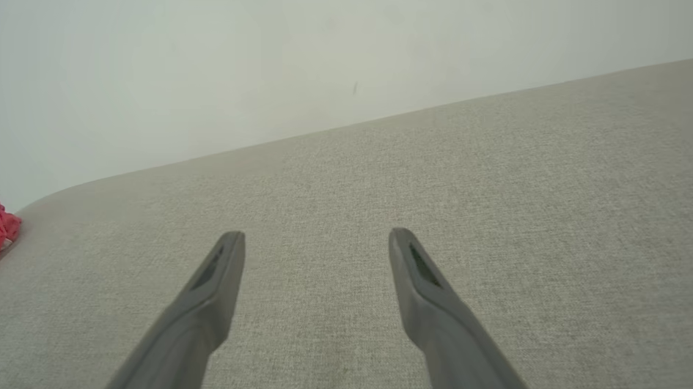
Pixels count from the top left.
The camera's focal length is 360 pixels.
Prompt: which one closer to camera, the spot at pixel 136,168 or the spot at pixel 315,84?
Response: spot at pixel 315,84

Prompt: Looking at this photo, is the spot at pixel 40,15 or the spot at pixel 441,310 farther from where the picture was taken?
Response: spot at pixel 40,15

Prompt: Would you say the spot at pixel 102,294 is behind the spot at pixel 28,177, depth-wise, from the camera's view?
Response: Nope

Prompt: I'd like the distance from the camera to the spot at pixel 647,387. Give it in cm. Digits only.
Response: 13.3

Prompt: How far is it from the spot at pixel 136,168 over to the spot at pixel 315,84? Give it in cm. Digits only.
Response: 43.3

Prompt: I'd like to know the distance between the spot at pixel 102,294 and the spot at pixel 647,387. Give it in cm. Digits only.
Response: 32.9

